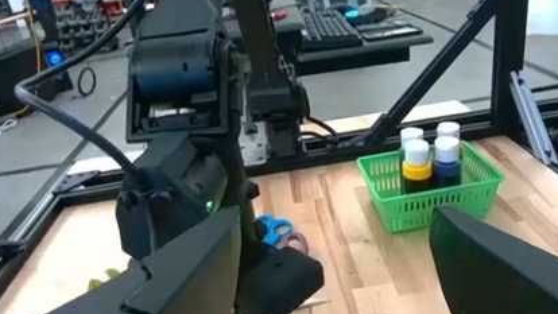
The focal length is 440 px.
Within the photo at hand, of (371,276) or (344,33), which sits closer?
(371,276)

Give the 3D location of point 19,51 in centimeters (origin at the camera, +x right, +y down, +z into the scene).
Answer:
(-230.2, -93.5, 392.7)

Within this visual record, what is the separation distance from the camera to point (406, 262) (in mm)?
473

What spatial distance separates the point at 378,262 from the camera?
48.1 cm

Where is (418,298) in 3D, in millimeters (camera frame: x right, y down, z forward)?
(137, 139, 424)

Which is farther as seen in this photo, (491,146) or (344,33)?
(344,33)

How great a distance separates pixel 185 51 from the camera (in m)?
0.307

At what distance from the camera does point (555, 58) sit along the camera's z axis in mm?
3152

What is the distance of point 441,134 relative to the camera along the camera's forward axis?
519 millimetres

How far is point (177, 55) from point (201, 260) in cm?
25.4

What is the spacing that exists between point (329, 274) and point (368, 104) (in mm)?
2454

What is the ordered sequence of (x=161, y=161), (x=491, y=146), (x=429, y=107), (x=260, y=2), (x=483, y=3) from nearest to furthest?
(x=161, y=161), (x=260, y=2), (x=483, y=3), (x=491, y=146), (x=429, y=107)

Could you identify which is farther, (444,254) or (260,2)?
(260,2)

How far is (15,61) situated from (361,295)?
4.319m

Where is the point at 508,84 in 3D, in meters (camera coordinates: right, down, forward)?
(0.355, -0.112, 0.655)

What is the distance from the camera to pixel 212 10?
32.9 centimetres

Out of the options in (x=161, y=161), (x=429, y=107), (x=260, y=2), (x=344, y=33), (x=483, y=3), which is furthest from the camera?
(x=344, y=33)

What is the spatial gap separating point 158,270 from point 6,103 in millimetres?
4510

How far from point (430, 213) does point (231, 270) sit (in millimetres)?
453

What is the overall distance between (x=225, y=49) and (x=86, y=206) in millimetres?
483

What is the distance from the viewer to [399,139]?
69.6 centimetres

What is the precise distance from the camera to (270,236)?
0.533m

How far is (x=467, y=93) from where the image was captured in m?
2.810
